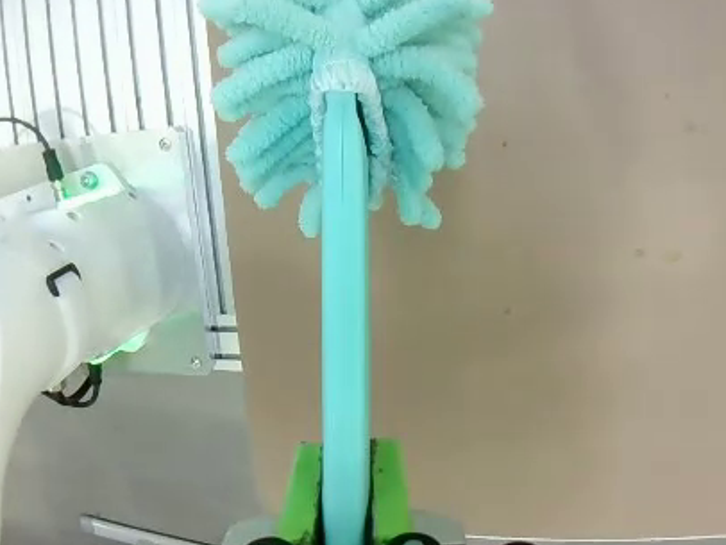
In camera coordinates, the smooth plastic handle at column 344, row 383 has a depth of 12.3 cm.
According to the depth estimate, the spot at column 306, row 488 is 12.3 cm from the camera.
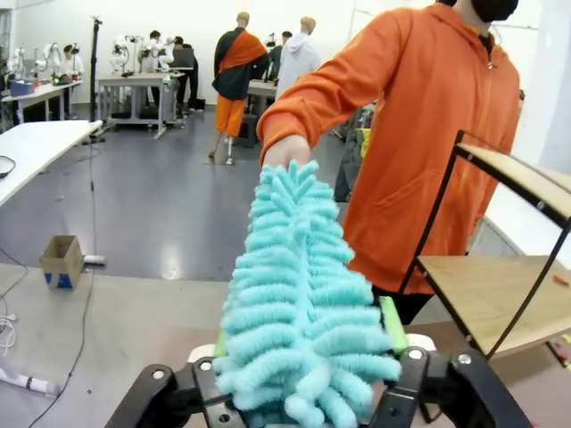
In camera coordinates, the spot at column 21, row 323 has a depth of 124.1 cm.
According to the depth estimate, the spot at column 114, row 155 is 336.0 cm from the camera.
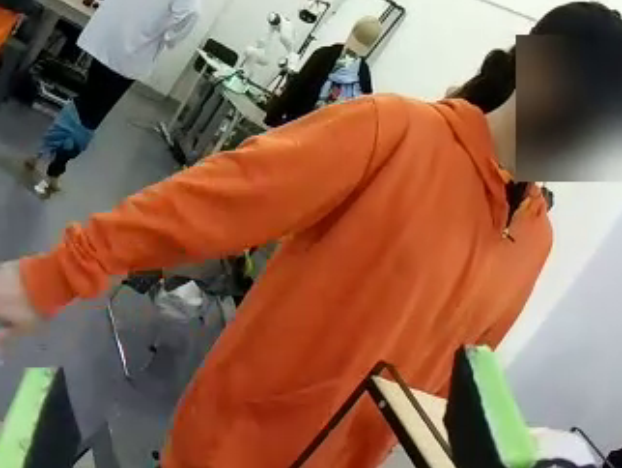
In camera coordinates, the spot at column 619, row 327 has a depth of 246.1 cm.
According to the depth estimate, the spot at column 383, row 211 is 88.8 cm from the camera.
